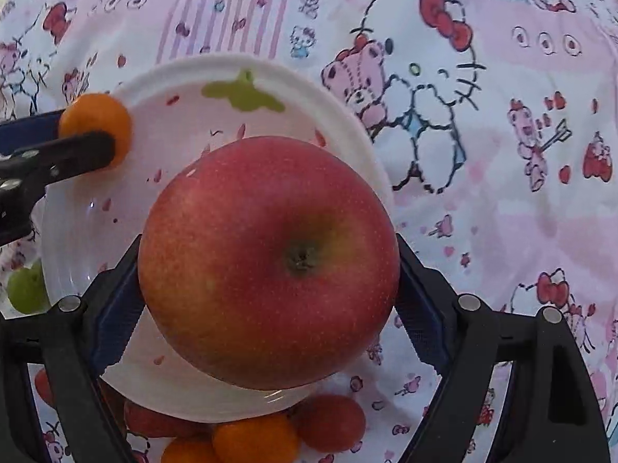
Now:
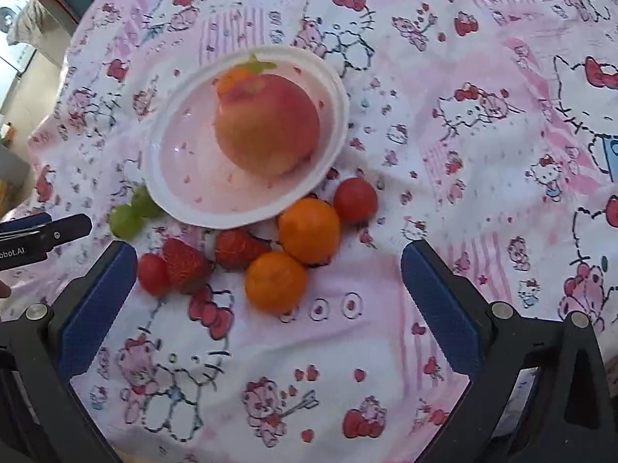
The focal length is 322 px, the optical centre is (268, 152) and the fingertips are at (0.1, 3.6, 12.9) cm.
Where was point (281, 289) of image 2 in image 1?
out of view
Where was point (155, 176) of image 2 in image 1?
[56, 257]
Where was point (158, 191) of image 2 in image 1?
[54, 281]
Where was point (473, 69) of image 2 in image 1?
[576, 247]
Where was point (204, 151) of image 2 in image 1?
[132, 228]
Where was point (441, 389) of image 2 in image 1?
out of view
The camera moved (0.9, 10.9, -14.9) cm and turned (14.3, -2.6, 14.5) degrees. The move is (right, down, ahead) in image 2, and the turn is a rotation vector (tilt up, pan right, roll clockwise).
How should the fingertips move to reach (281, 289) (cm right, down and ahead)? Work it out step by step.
In image 1: out of view, so can't triangulate
Depth by eye: about 19.5 cm
Right of the camera: about 0.8 cm
Down from the camera: about 8.9 cm
From the fingertips = (right, down, depth) - fingertips = (0.8, 8.9, 19.5) - (0.1, 3.6, 12.9) = (0.7, 5.3, 6.6) cm
Between the fingers? no
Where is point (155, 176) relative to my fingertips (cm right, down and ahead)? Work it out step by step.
In image 1: (56, 257)
Lens distortion: too large to triangulate
Depth by eye: about 28.9 cm
Right of the camera: about -10.6 cm
Down from the camera: about 2.3 cm
From the fingertips = (right, down, depth) - fingertips = (-10.6, 2.3, 28.9) - (0.1, 3.6, 12.9) = (-10.7, -1.3, 16.0) cm
Between the fingers? no
